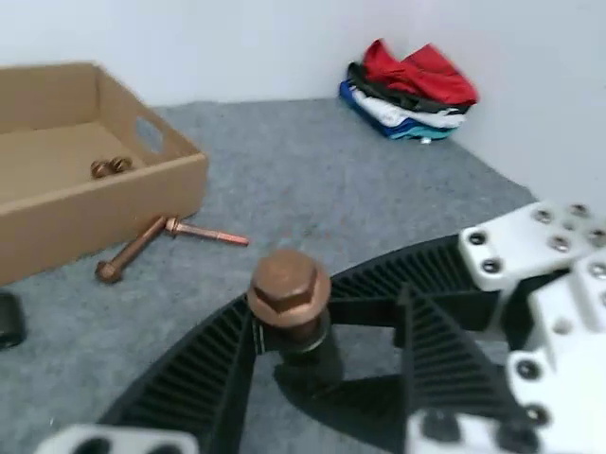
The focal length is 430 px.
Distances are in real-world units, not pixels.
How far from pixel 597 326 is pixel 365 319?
0.062 metres

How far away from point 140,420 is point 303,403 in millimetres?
57

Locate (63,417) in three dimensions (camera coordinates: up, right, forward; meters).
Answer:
(-0.109, -0.137, 0.246)

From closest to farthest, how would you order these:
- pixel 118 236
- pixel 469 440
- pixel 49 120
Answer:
1. pixel 469 440
2. pixel 118 236
3. pixel 49 120

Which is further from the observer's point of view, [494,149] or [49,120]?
[494,149]

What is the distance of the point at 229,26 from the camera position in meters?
0.536

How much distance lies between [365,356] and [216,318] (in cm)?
25.1

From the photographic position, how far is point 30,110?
418 mm

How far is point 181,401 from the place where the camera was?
87 millimetres

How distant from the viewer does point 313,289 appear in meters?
0.107

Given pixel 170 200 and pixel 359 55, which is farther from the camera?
pixel 359 55

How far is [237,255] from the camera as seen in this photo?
38.3 cm

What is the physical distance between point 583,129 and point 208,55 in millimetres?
511

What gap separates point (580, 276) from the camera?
10.6 centimetres

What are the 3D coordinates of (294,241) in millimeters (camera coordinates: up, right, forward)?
(-14, -8, 421)

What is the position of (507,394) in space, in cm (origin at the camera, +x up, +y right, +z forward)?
(-3.5, 4.3, 8.9)

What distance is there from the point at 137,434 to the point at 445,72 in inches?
29.63

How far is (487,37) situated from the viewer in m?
0.656

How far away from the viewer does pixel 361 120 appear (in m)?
0.694

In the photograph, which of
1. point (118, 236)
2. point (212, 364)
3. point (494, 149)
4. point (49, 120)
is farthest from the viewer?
point (494, 149)

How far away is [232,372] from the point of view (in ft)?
0.313

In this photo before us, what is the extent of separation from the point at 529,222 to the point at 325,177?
410 mm

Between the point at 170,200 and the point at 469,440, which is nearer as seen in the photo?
the point at 469,440
